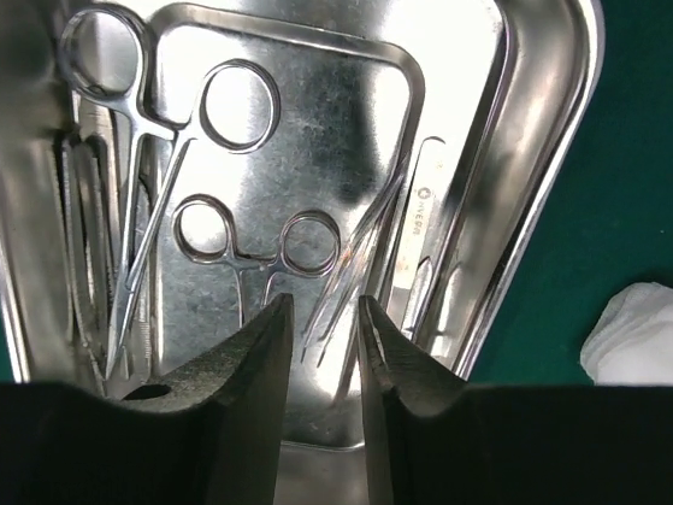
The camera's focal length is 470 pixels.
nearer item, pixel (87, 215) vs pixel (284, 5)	pixel (284, 5)
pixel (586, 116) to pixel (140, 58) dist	15.2 cm
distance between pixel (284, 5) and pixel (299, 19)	0.6 cm
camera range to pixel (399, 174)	17.1 cm
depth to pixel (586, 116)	15.9 cm
